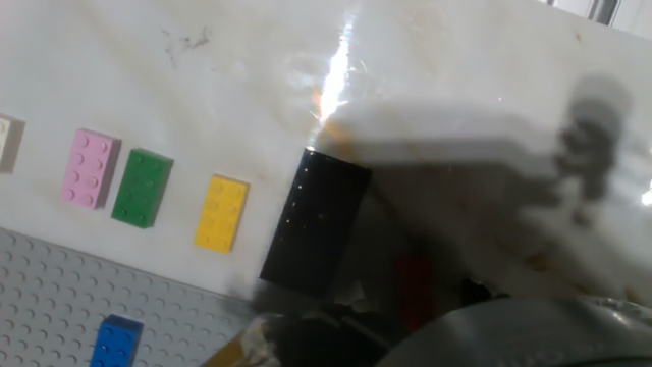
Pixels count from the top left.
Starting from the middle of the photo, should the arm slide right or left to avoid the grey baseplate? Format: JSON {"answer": "right"}
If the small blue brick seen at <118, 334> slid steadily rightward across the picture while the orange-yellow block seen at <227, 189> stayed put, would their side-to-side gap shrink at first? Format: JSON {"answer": "yes"}
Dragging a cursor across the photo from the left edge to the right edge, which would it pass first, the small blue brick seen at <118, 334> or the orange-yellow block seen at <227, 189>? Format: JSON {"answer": "the small blue brick"}
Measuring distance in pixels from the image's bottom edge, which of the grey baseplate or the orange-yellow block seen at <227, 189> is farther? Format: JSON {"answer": "the orange-yellow block"}
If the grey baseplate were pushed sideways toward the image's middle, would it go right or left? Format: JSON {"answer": "right"}
